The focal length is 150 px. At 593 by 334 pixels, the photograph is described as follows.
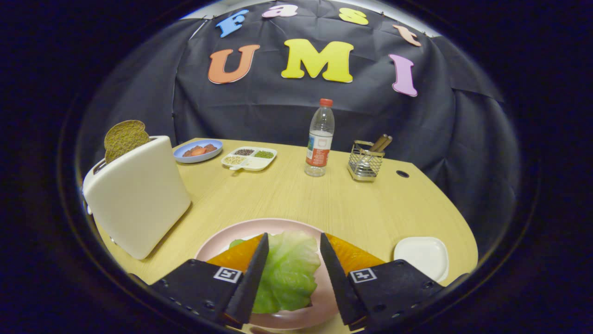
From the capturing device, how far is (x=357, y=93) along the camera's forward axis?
61.0 centimetres

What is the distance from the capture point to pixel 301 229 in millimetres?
211

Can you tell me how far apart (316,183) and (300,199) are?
0.087 metres

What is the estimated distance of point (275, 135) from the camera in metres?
0.738

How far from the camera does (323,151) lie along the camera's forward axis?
39.2 centimetres

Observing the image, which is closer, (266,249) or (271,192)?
(266,249)

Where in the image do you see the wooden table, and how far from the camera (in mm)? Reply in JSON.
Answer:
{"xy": [334, 204], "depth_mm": 319}

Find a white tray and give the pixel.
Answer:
[421, 255]

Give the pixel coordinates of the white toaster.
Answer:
(136, 197)

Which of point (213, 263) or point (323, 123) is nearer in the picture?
point (213, 263)

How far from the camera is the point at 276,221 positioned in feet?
0.710

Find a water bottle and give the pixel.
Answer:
(320, 139)

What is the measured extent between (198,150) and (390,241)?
65.5cm

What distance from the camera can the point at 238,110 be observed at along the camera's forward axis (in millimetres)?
675

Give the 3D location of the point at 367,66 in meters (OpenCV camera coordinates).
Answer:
(0.348, -0.622, 0.523)

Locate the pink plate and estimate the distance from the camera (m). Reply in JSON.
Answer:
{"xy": [278, 226], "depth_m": 0.216}

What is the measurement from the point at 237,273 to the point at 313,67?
0.835 metres

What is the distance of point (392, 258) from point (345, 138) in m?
0.668

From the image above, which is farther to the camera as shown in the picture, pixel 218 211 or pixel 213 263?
pixel 218 211

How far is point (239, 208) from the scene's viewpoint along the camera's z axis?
0.904ft

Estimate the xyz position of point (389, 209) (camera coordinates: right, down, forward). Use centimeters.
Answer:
(21.7, 10.9, 30.5)

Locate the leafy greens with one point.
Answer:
(287,271)

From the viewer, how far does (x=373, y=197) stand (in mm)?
351
